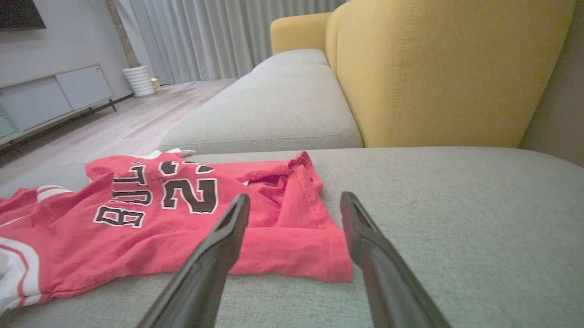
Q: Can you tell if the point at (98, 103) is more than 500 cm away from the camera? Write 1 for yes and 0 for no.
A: 0
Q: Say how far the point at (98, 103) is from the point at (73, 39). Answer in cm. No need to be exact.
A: About 80 cm.
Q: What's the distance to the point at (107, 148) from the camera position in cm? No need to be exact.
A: About 154 cm.
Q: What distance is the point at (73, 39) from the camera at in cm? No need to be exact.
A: About 224 cm.
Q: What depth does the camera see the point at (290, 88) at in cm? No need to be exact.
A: About 80 cm.
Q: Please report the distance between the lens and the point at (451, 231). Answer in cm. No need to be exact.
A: About 21 cm.
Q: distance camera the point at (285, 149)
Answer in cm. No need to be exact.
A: About 55 cm.
